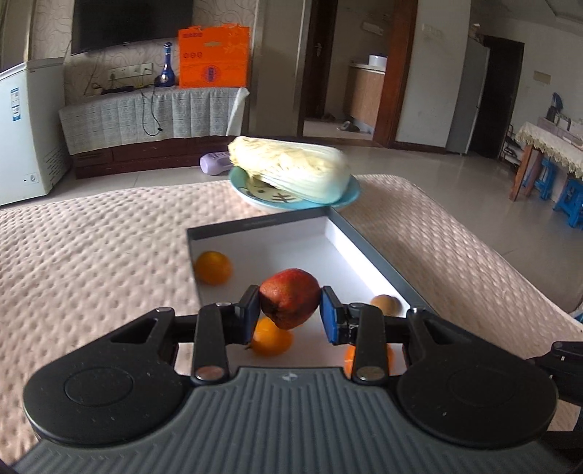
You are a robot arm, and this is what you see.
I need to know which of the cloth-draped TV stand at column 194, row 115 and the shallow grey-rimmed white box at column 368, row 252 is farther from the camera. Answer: cloth-draped TV stand
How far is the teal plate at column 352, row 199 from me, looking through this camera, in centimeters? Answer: 37.7
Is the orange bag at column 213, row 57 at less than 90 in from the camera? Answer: yep
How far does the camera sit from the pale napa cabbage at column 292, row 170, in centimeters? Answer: 37.3
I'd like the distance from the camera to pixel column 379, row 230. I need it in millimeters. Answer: 367
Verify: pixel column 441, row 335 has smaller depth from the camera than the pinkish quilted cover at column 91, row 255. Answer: yep
